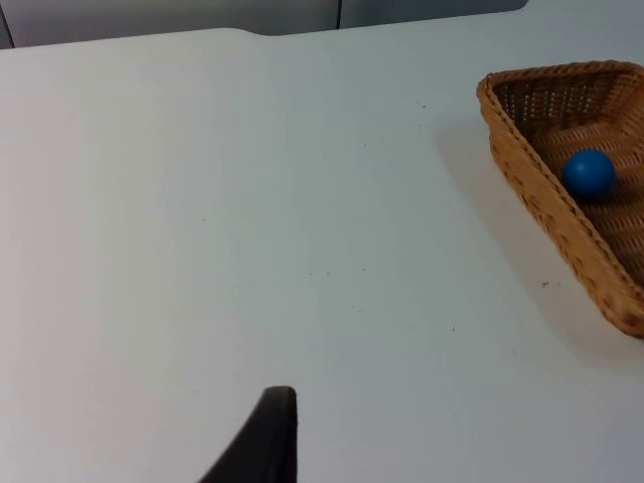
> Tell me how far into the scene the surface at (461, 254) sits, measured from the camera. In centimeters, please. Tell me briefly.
The distance from the camera to the surface at (461, 254) is 53.2 cm.
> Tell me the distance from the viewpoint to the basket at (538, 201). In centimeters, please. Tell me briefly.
The camera sees the basket at (538, 201) at a depth of 52.9 cm.
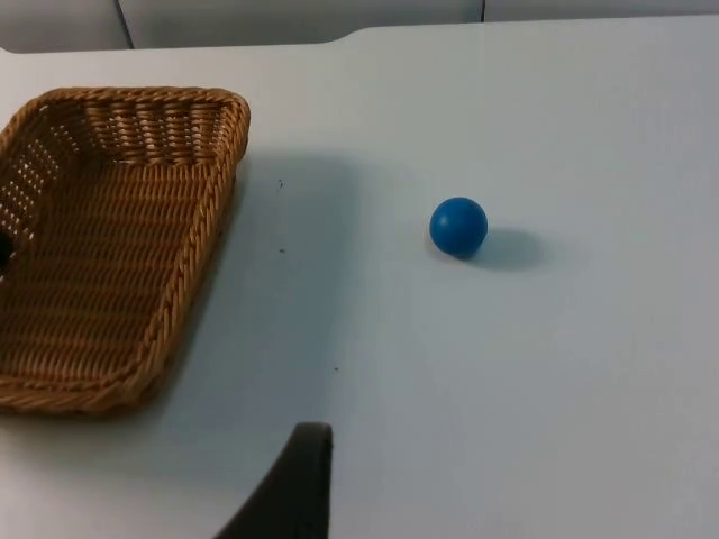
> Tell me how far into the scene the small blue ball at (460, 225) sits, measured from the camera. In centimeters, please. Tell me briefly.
The distance from the camera to the small blue ball at (460, 225) is 49.5 cm.
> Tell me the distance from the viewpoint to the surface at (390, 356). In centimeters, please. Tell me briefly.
The camera sees the surface at (390, 356) at a depth of 46.8 cm.
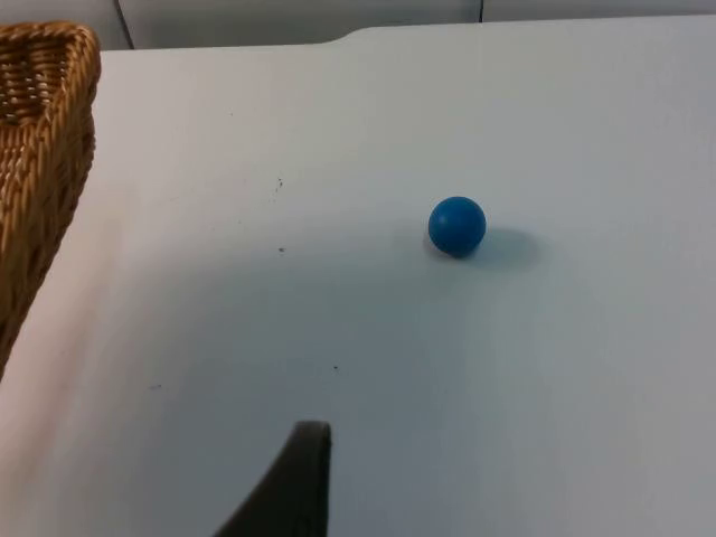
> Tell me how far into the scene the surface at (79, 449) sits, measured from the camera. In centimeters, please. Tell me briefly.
The distance from the camera to the surface at (79, 449) is 43.6 cm.
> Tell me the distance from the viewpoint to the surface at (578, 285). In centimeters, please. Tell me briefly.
The camera sees the surface at (578, 285) at a depth of 49.9 cm.
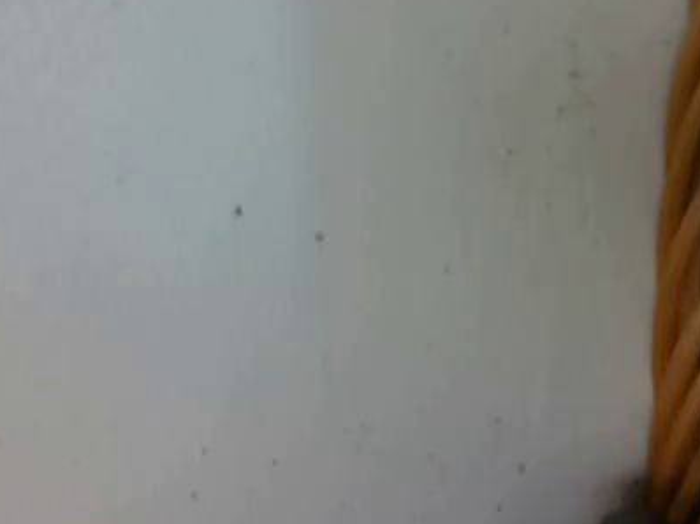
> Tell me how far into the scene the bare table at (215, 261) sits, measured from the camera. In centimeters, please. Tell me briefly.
The distance from the camera to the bare table at (215, 261) is 10.6 cm.
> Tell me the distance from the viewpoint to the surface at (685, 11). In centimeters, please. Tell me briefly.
The camera sees the surface at (685, 11) at a depth of 11.8 cm.
